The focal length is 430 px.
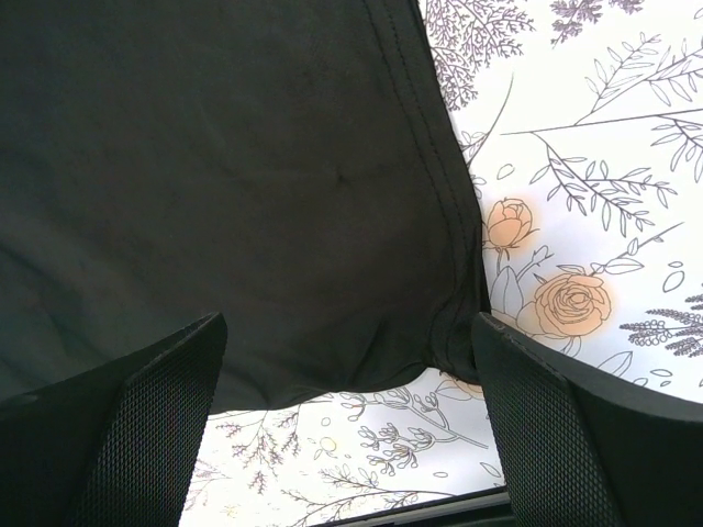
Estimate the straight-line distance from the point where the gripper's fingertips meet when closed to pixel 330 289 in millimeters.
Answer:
49

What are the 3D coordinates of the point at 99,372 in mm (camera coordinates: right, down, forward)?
(-55, 23, 93)

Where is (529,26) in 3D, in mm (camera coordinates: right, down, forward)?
(60, -81, 144)

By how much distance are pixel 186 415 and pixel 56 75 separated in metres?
0.20

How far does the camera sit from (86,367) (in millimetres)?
268

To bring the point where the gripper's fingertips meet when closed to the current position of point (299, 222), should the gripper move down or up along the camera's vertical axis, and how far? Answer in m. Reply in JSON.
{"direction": "up", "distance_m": 0.040}

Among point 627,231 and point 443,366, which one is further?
point 443,366

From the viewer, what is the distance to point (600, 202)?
15.2 centimetres

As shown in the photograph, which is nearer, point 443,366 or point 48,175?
point 443,366

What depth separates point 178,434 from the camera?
0.11 metres

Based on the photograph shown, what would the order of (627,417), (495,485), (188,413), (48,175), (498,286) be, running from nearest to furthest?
(627,417)
(188,413)
(498,286)
(495,485)
(48,175)

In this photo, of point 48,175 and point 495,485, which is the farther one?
point 48,175

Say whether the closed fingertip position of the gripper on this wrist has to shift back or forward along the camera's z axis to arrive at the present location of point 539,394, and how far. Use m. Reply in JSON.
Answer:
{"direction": "back", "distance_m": 0.053}

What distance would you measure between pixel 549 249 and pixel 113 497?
0.15 m

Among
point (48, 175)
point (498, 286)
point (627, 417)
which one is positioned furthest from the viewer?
point (48, 175)

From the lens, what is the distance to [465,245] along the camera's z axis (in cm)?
17.0

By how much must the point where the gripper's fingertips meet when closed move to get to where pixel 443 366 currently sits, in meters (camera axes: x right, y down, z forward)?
(0.041, 0.024, 0.039)

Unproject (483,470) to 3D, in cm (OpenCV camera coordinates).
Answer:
(6.1, 9.3, 19.8)

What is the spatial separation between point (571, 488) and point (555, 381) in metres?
0.02

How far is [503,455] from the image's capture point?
120mm

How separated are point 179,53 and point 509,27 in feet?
0.45

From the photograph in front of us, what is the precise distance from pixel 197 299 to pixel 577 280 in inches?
6.98

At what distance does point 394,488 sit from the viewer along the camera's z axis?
21.7 centimetres

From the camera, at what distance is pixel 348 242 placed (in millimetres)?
187

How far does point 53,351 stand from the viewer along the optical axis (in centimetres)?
27.5

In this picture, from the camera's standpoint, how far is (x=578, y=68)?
0.467 ft

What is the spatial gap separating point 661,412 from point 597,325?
0.11 meters
